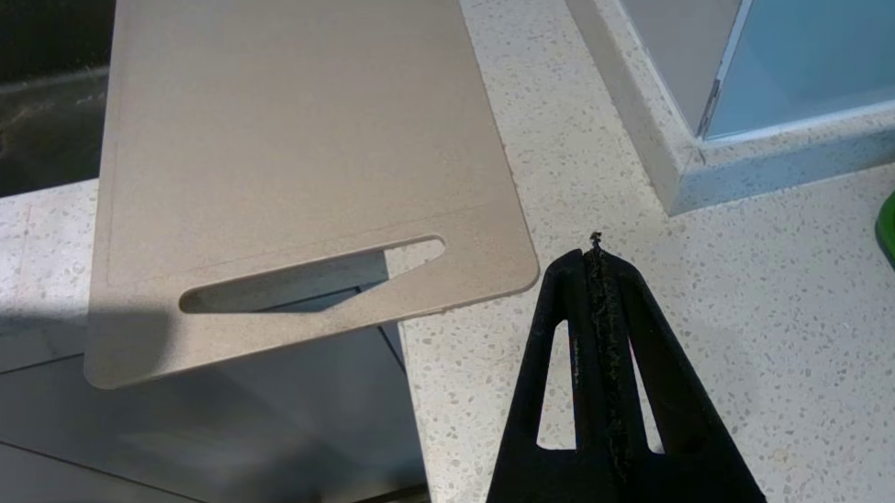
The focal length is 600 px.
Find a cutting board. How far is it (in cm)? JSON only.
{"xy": [312, 142], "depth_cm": 38.3}
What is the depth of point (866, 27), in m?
0.28
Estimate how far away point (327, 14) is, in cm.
44.0
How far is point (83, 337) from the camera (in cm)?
33.8
